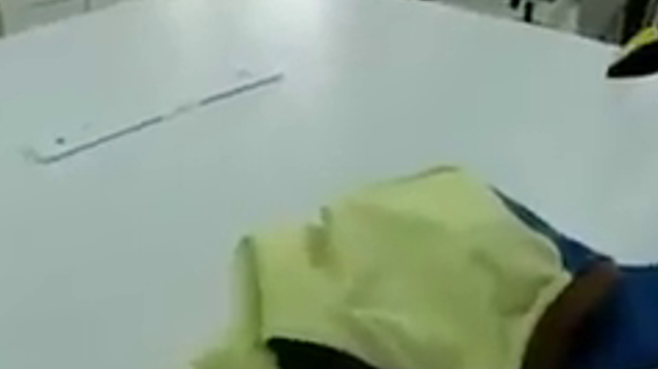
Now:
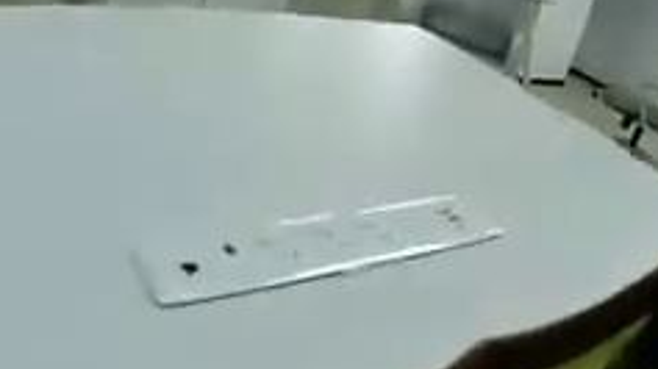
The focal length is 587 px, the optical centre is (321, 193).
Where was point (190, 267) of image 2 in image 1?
[60, 140]
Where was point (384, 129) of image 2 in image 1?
[202, 43]
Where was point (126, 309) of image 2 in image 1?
[26, 169]
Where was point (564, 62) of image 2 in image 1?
out of view
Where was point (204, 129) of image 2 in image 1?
[71, 81]
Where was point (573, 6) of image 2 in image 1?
out of view
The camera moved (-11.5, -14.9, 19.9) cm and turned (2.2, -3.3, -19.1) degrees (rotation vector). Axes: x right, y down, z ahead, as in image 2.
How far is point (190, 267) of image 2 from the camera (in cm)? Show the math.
In image 1: (60, 140)
Lens distortion: too large to triangulate
Depth ≈ 34.8 cm
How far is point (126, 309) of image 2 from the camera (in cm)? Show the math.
In image 1: (26, 169)
Lens distortion: too large to triangulate
Depth ≈ 30.5 cm
